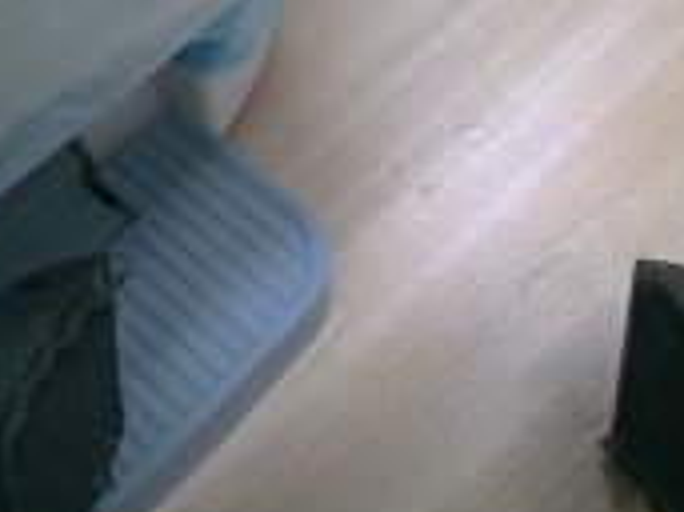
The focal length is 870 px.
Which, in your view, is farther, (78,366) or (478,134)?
(478,134)

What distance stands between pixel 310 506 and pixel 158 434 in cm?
2.1

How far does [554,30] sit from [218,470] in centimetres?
9.0

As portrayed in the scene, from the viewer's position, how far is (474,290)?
0.12m

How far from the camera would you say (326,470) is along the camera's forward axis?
0.11 m

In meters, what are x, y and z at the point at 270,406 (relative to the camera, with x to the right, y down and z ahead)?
(-0.010, 0.020, 0.115)

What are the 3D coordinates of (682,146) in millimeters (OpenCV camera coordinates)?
(49, -16, 129)

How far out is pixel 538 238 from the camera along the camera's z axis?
0.12 m

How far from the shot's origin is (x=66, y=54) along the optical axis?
79 millimetres

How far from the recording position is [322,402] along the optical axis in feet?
0.37

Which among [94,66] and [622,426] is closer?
[94,66]

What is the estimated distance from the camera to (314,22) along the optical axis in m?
0.15

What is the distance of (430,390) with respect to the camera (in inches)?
4.45

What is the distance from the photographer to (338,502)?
0.349 feet

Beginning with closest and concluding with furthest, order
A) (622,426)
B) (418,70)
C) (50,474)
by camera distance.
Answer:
(50,474) < (622,426) < (418,70)

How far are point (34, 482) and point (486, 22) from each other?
0.372 feet

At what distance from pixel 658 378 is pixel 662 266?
12 mm

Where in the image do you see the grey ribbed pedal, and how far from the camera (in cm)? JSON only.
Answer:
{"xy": [226, 266], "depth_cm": 11.6}
